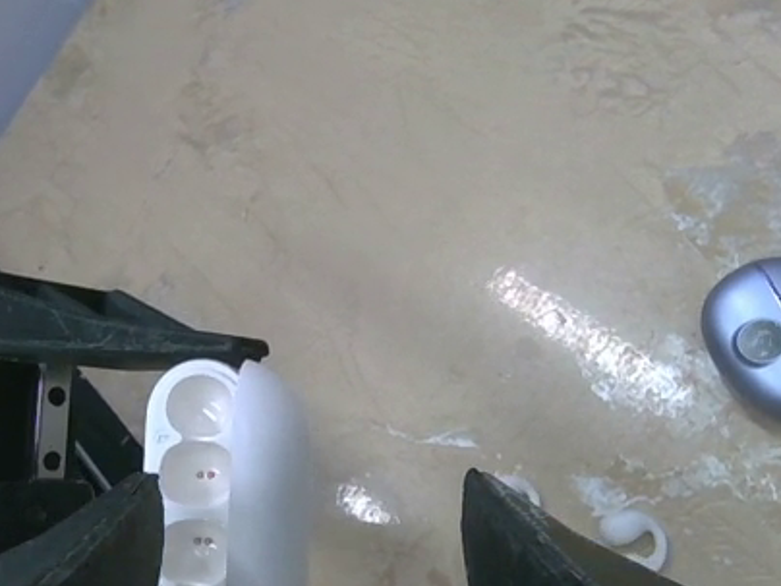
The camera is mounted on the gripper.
How far off are the gripper fingertips from the white charging case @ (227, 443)?
=> 1.0 inches.
